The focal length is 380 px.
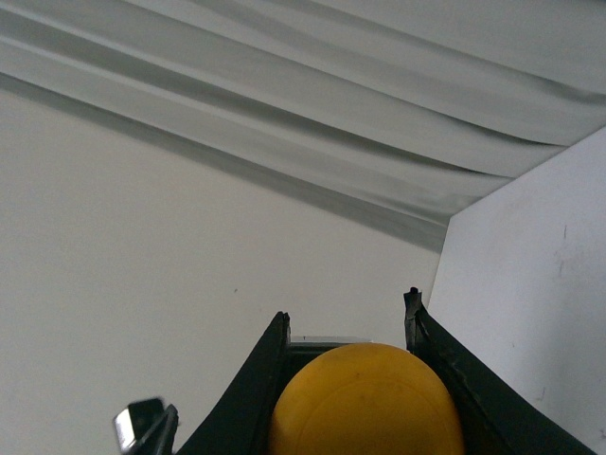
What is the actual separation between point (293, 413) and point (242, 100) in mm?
629

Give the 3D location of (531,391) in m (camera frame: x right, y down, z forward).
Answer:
(0.283, 0.198, 0.463)

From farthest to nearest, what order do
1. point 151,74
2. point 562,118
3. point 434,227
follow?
1. point 434,227
2. point 151,74
3. point 562,118

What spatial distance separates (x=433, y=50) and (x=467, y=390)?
439mm

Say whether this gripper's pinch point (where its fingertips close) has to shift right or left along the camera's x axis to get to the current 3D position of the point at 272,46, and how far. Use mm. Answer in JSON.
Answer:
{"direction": "left", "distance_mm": 48}

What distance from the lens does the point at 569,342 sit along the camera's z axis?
432 millimetres

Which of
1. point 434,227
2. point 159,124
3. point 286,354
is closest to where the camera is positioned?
point 286,354

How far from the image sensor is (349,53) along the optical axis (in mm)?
459

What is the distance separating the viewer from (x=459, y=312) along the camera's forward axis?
27.69 inches

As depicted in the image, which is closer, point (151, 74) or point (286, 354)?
point (286, 354)

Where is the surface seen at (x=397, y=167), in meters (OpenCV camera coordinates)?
(0.175, -0.121, 0.705)

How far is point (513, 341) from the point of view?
0.528 m

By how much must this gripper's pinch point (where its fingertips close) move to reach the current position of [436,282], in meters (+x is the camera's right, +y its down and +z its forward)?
(0.292, 0.093, 0.752)

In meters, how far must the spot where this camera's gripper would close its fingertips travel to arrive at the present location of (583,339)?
0.447

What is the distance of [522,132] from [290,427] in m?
0.579

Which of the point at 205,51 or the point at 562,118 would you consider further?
the point at 205,51

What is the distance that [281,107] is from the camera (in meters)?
0.612

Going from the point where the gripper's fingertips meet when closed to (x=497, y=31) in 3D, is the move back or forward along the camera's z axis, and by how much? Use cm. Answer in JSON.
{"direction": "forward", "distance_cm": 27.2}

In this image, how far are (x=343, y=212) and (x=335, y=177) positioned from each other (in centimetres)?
10.2

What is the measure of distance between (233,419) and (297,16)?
0.457 metres

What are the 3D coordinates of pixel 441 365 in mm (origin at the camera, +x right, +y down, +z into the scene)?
(28, 27, 75)

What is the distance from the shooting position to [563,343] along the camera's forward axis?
439mm

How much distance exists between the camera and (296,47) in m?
0.474

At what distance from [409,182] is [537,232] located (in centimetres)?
26.3

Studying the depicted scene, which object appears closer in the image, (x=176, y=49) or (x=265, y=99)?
(x=176, y=49)

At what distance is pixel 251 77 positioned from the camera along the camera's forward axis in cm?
55.6

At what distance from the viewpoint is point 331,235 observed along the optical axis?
0.880 m
